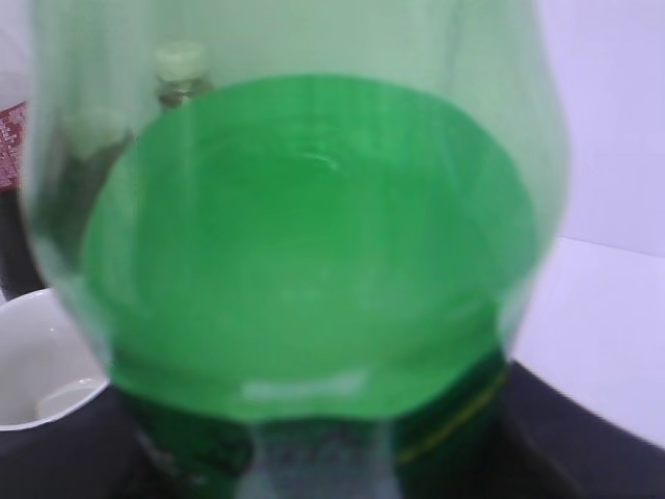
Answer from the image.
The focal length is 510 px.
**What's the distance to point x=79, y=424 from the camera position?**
0.072 meters.

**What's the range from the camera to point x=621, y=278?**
0.380 meters.

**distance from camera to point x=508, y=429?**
0.068 meters.

